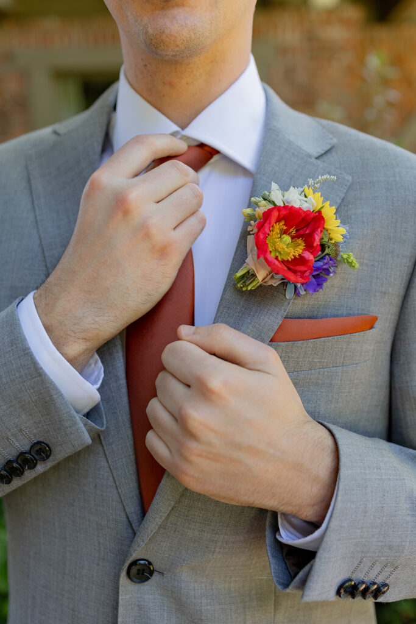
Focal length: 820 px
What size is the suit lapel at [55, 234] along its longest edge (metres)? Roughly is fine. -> Roughly 0.42 m
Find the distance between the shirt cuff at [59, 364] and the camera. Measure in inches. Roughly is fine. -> Roughly 30 in
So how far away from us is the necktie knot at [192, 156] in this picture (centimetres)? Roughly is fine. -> Roughly 83 cm
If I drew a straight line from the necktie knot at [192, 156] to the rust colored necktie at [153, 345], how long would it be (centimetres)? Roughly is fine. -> Roughly 20 cm
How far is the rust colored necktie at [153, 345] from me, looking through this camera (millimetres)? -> Roughly 788 mm
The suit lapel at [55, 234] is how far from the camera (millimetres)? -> Roughly 828 mm
